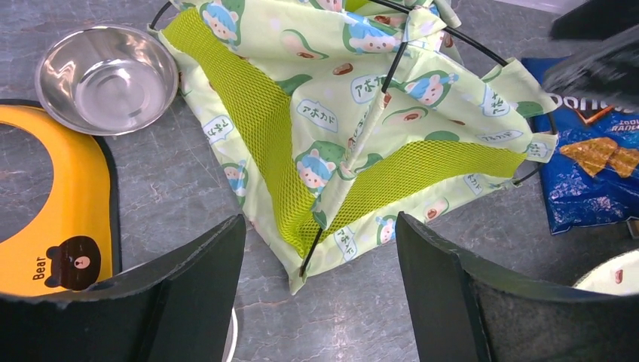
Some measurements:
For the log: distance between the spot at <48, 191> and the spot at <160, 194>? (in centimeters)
11.0 cm
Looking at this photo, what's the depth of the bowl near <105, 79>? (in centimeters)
39.2 cm
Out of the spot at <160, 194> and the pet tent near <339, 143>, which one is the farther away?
The spot at <160, 194>
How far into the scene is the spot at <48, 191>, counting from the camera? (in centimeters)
34.5 cm
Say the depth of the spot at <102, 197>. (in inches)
13.5 in
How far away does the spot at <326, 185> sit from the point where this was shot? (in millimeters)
289 mm
